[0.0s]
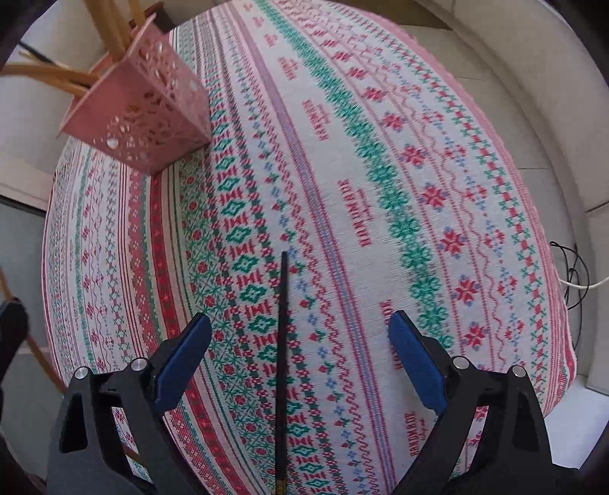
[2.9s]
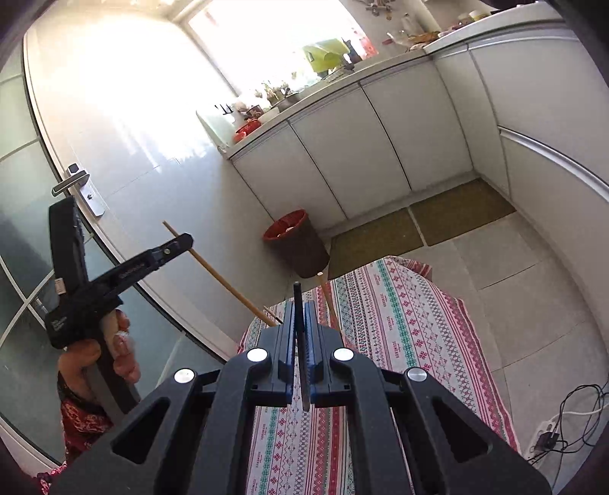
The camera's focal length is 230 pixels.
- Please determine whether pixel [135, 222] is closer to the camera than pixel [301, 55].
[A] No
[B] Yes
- [B]
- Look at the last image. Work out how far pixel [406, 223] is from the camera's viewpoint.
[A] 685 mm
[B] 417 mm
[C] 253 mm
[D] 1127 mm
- [D]
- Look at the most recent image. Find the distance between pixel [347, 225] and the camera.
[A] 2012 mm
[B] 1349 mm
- [B]
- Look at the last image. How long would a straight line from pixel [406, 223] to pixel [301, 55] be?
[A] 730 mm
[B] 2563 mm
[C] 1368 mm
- [C]
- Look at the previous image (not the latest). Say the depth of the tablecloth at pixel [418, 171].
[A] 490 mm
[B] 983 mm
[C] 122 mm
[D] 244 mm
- [C]
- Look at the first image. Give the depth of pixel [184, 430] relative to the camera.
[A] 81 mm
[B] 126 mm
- [B]
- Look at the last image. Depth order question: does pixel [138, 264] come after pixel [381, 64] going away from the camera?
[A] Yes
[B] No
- [B]
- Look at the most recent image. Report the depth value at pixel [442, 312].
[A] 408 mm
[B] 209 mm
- [A]
